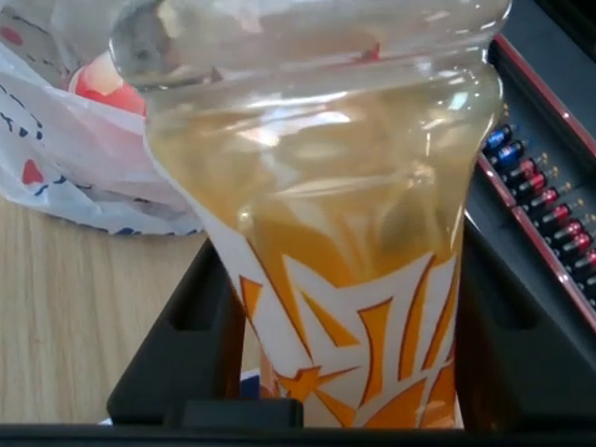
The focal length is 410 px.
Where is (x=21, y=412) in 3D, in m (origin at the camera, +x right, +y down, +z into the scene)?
(-0.103, 0.071, 0.154)

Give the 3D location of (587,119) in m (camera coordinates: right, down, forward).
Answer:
(1.340, -0.480, 1.826)

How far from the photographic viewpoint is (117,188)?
0.227m

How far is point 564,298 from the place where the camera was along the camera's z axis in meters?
1.664

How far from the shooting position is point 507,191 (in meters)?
1.697

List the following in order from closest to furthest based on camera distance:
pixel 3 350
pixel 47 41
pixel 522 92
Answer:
pixel 3 350
pixel 47 41
pixel 522 92

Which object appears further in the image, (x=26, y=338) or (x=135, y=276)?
(x=135, y=276)

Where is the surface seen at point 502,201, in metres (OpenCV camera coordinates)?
(0.946, -0.100, 1.850)

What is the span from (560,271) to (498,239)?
0.347 meters

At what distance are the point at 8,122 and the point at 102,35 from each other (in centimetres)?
17.6

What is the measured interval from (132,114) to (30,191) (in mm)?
60

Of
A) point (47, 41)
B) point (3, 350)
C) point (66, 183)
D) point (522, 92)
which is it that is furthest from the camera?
point (522, 92)

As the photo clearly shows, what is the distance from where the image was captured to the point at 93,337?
7.56 inches

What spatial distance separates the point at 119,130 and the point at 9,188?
0.182ft

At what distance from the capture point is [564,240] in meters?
1.592

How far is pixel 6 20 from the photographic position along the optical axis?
0.258 meters

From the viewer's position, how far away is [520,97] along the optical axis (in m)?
1.927

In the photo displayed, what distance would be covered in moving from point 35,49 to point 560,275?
1.781 m

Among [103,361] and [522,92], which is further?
[522,92]

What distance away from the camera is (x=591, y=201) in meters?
1.709

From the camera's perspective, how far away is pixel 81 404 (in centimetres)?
17.2

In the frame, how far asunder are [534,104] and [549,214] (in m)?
0.595

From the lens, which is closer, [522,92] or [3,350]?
[3,350]
